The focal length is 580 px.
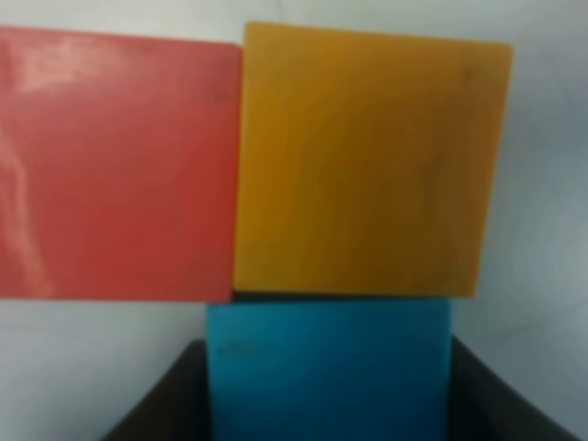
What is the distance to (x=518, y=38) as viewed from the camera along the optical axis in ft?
0.413

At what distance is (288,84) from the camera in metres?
0.086

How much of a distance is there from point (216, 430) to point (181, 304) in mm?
39

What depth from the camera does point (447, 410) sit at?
107 millimetres

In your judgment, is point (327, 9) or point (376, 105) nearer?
point (376, 105)

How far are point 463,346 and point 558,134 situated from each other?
2.12 inches

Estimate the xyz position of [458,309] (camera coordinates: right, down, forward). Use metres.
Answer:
(0.039, 0.021, 0.139)

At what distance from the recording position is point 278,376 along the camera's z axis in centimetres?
10.0

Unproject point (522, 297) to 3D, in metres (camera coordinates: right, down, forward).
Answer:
(0.054, 0.018, 0.139)

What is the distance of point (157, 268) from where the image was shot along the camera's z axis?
0.092m

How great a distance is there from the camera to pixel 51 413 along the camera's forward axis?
0.138 metres

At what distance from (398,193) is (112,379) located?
86 millimetres

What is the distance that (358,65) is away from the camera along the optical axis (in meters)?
0.085

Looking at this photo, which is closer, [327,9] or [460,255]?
[460,255]

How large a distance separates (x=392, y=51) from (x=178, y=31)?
0.055 meters

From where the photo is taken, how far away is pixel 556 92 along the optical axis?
0.129 metres

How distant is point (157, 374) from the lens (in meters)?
0.100

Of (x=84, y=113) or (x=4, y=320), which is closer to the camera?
(x=84, y=113)

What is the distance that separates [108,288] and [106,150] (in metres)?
0.022

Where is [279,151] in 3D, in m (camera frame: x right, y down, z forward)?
(-0.002, -0.010, 0.087)
